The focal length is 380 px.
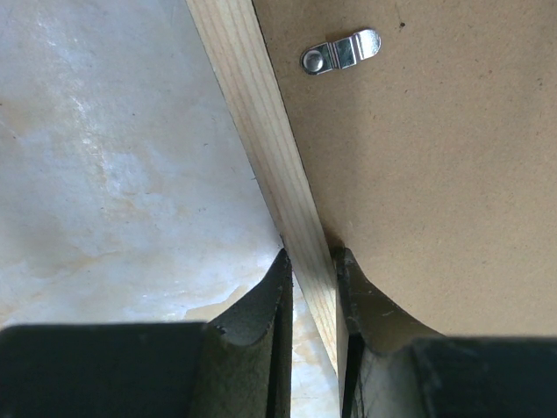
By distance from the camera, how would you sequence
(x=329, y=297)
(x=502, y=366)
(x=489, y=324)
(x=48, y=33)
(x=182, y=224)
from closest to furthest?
(x=502, y=366), (x=48, y=33), (x=182, y=224), (x=329, y=297), (x=489, y=324)

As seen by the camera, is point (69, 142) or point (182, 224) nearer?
point (69, 142)

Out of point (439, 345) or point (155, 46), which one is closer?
point (439, 345)

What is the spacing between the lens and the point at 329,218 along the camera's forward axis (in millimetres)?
147

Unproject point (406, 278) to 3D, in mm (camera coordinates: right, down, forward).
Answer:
(58, 32, 167)

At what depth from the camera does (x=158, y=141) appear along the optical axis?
0.412 feet

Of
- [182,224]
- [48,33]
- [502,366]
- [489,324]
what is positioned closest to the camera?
[502,366]

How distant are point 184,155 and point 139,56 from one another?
0.106 feet

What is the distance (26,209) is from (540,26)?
0.179m

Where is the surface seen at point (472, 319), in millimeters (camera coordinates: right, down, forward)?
(101, 57, 188)

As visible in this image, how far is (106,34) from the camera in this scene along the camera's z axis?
0.352 ft

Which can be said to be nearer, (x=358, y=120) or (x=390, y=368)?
(x=390, y=368)

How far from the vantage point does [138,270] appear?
0.502ft

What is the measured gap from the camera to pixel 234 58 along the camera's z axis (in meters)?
0.112

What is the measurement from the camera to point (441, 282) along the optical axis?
170 mm

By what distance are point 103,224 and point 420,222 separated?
0.120 meters

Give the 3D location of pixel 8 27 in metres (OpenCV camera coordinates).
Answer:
(-0.069, -0.047, 0.105)

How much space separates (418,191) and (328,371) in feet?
0.394

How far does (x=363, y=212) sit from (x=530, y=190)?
7.1 centimetres

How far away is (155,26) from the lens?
10.7 cm

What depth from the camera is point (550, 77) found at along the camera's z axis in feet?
0.399

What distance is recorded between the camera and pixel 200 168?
0.434 feet
